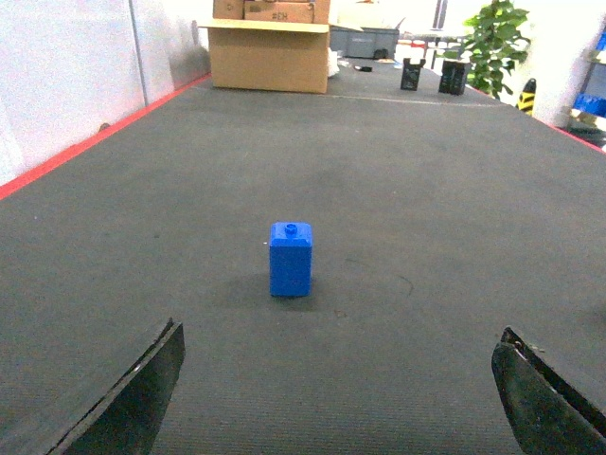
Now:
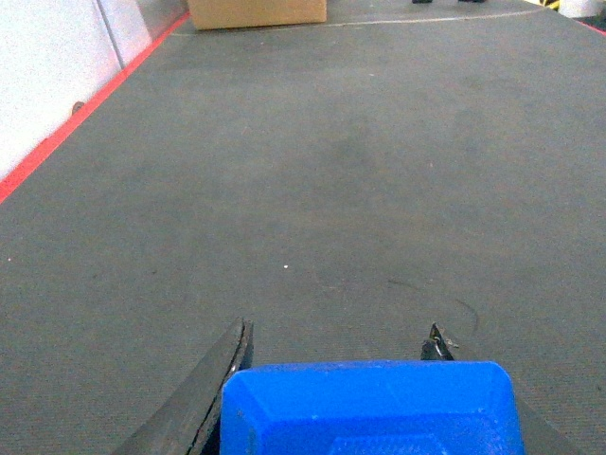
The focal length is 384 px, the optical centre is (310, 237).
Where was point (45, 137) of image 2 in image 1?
[74, 144]
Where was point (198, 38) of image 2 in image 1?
[215, 92]
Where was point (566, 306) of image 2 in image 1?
[483, 286]
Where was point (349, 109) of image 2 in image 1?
[335, 152]
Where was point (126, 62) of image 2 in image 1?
[150, 101]
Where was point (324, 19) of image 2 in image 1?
[324, 91]
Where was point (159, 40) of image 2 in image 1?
[181, 90]
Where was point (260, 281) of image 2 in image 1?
[243, 249]
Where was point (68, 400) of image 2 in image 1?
[76, 307]
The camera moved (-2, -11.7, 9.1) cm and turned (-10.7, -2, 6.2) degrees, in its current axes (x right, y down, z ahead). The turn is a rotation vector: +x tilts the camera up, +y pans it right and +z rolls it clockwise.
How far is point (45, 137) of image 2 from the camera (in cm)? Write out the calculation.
Same point in image 1: (74, 144)
Lens distortion: small
Corrected for the turn = (74, 144) rotated by (10.7, 2, -6.2) degrees = (66, 94)
Disparity in y = 94 - 137 = -43 px
Pixels from centre = 94 - 237 = -143 px
Depth = (focal length · move down - pixels from centre · move ahead) / disparity = (384 · (-11.7) - (-143) · 9.1) / (-43) = (-4492.8 - (-1301.3)) / (-43) = -3191.5 / (-43) = 74.2 cm
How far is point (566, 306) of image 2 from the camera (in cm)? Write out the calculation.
Same point in image 1: (483, 286)
Lens distortion: small
Corrected for the turn = (483, 286) rotated by (10.7, 2, -6.2) degrees = (500, 194)
Disparity in y = 194 - 306 = -112 px
Pixels from centre = 194 - 237 = -43 px
Depth = (focal length · move down - pixels from centre · move ahead) / disparity = (384 · (-11.7) - (-43) · 9.1) / (-112) = (-4492.8 - (-391.3)) / (-112) = -4101.5 / (-112) = 36.6 cm
